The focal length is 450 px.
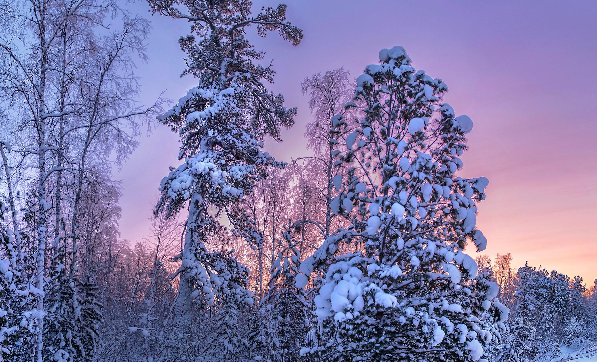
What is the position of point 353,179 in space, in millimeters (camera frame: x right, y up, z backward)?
(958, 42, -8225)

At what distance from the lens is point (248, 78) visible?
42.2ft

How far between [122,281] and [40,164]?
1199 cm

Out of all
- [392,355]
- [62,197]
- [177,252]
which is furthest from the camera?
[177,252]

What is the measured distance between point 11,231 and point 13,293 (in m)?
1.29

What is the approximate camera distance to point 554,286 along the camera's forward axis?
42.5 meters

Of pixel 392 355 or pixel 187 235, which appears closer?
pixel 392 355

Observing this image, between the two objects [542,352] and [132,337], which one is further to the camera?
[542,352]

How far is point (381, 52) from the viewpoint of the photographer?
8089mm

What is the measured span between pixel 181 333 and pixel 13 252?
5096 mm

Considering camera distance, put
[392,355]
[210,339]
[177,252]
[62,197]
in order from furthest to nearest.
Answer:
[177,252] > [210,339] > [62,197] > [392,355]

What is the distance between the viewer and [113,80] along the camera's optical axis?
409 inches

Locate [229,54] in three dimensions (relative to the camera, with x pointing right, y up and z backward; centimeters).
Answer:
(-207, 377, -1301)

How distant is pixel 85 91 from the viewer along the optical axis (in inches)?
403

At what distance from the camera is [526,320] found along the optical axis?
69.9 ft

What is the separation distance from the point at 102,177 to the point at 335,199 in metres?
6.53

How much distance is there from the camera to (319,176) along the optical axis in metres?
18.0

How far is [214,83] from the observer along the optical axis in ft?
40.6

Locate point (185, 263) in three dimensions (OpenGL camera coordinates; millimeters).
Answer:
(-2990, -2148, -11764)

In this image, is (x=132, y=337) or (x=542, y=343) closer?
(x=132, y=337)

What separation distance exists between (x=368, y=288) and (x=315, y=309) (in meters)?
1.54

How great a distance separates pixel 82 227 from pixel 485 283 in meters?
15.7

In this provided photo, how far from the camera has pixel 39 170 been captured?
882 cm
